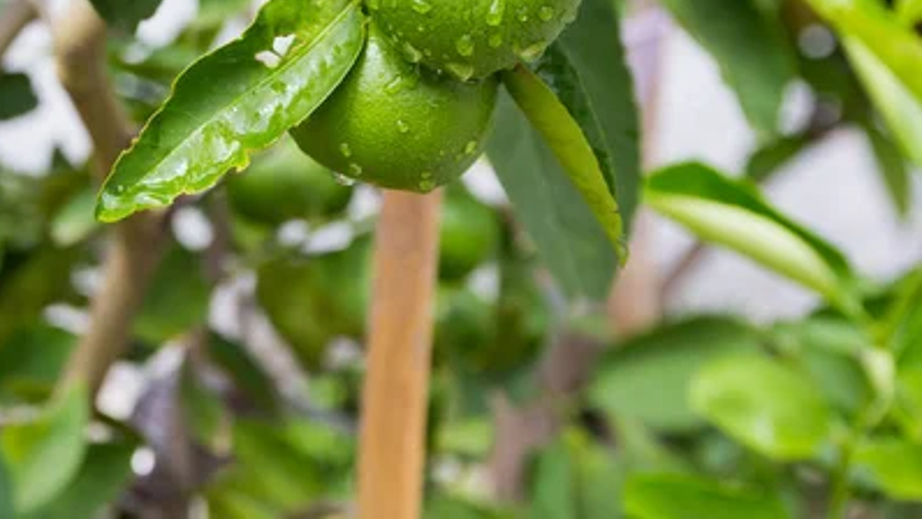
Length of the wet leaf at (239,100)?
2.9 inches
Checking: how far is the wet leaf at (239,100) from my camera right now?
19.1 inches
